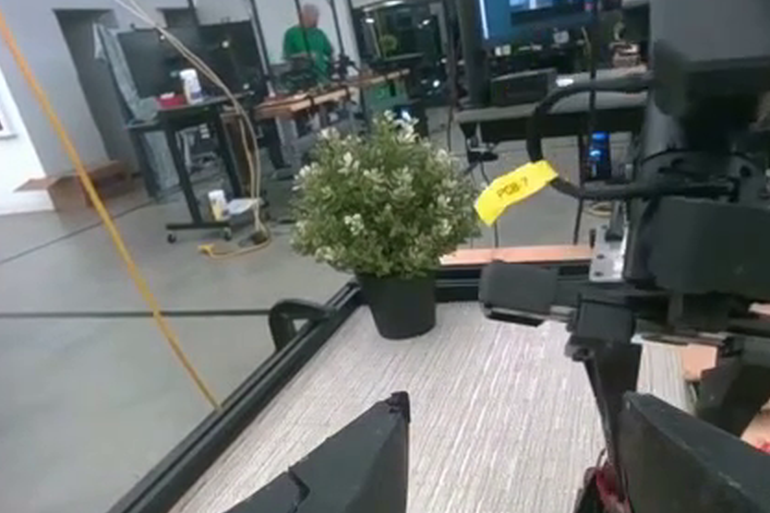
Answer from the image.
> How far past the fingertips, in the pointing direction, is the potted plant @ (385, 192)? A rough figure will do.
17 inches.
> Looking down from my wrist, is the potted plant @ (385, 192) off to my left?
Yes.
